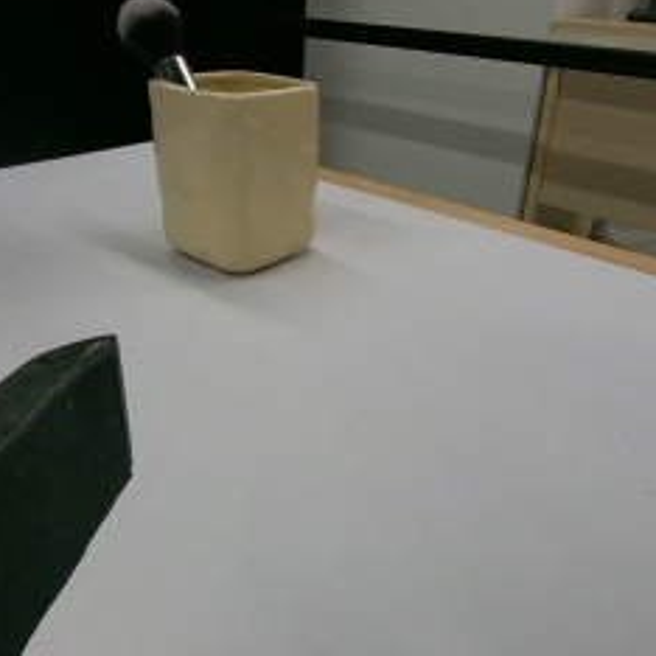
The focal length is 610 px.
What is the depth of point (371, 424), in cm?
26.2
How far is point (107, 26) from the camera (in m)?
1.084
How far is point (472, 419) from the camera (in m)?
0.270
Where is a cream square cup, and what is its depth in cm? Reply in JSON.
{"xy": [234, 127], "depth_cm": 33.7}
